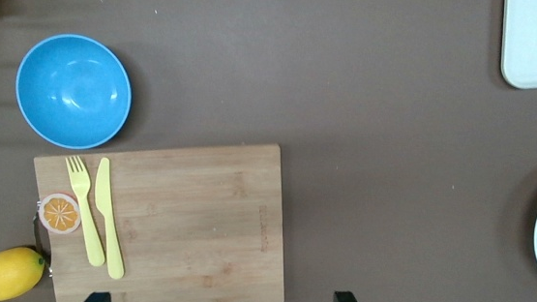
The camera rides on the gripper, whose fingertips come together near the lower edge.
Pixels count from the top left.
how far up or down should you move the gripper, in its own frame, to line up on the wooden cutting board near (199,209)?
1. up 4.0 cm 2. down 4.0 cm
2
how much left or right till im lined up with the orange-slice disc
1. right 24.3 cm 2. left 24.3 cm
2
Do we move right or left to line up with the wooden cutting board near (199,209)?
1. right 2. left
2
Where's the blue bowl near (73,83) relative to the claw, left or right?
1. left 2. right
1
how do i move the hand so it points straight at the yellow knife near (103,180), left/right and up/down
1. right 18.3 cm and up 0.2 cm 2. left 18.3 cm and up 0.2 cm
2
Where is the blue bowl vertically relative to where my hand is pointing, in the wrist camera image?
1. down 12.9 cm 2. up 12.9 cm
2
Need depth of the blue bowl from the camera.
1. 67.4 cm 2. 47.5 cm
2
